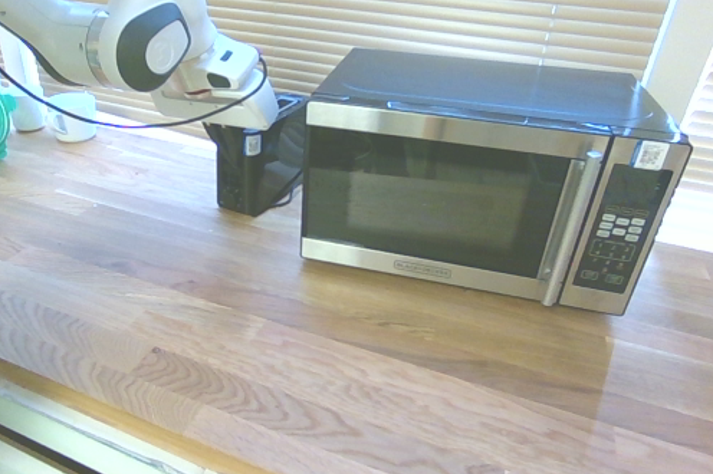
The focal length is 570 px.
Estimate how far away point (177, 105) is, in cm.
82.2
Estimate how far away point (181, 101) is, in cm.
80.9
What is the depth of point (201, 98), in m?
0.787
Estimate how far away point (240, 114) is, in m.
0.771
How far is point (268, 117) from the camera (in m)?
0.749
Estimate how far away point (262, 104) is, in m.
0.734
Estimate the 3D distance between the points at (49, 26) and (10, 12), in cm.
5.2
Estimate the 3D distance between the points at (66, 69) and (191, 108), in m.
0.195
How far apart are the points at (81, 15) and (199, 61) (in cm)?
14.5
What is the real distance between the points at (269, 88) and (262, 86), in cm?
1.4
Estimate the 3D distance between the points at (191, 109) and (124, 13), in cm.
21.9
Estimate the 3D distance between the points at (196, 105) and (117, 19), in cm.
21.0
